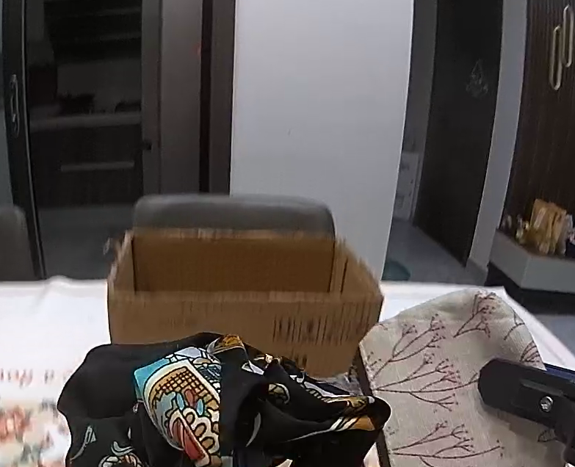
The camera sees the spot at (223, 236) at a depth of 18.9 in.
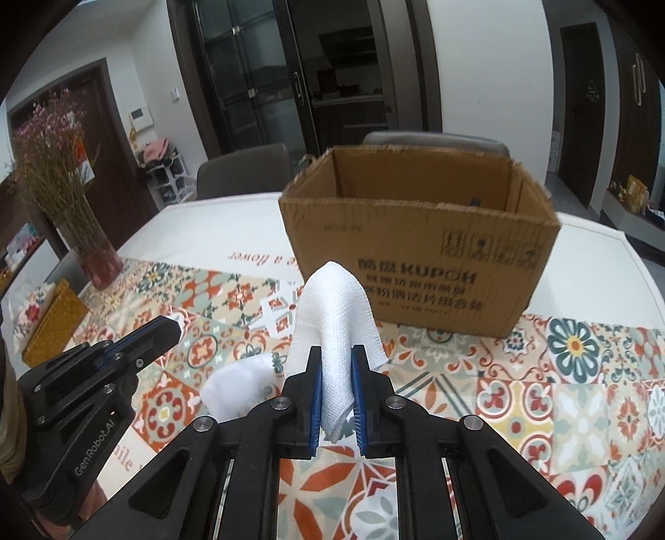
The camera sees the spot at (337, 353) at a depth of 4.5 in.
